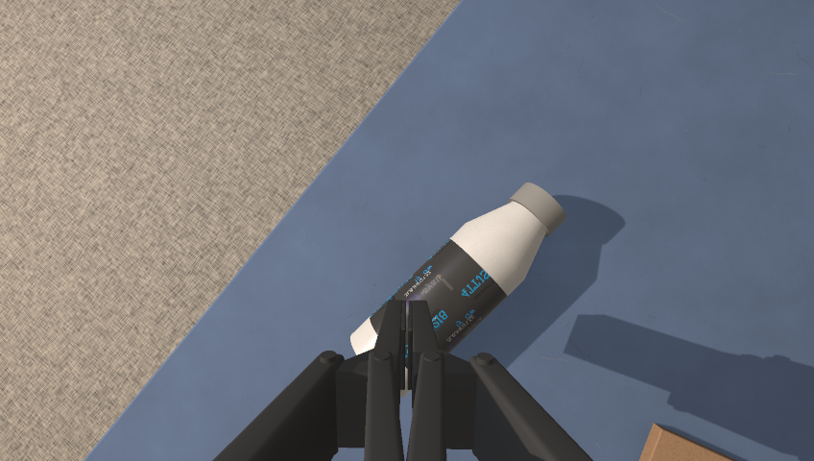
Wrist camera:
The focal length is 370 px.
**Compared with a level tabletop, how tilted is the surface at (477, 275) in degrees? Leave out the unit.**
3

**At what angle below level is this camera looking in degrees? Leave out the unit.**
83

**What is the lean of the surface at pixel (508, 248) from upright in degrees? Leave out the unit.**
69

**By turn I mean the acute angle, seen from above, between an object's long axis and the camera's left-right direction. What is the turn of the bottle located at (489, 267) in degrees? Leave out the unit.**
44

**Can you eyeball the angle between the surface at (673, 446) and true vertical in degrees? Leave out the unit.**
90

